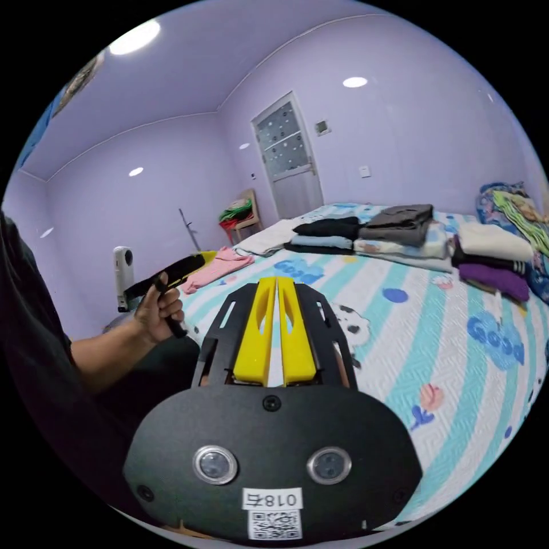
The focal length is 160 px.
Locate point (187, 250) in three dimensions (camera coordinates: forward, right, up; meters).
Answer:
(2.410, -1.404, 0.485)

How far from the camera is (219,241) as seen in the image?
267.8 centimetres

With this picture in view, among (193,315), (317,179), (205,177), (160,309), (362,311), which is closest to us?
(160,309)

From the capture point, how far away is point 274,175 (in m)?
2.067

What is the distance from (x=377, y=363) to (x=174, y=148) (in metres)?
3.387

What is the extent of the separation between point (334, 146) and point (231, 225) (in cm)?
182.7

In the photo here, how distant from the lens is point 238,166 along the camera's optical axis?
244.5 cm

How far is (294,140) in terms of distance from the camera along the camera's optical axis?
4.919 feet

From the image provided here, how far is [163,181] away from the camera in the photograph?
1.936m

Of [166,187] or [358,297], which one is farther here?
[166,187]

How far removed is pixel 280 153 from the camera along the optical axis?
176.4 centimetres

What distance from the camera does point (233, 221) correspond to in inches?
96.04

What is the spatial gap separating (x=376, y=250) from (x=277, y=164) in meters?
2.047

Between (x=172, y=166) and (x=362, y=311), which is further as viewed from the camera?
(x=172, y=166)

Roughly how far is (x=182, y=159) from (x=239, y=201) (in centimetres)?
125.3

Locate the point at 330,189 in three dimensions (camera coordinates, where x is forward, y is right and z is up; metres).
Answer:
(1.561, 0.635, 1.001)

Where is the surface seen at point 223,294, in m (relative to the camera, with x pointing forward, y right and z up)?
(0.593, -0.189, -0.056)

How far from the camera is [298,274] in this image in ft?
1.965

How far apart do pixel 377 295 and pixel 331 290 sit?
0.449ft

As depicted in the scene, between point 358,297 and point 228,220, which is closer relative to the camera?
point 358,297

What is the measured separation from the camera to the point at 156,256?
2155mm

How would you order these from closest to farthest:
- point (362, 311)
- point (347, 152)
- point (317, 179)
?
point (362, 311), point (347, 152), point (317, 179)

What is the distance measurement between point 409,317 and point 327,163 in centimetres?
174.4
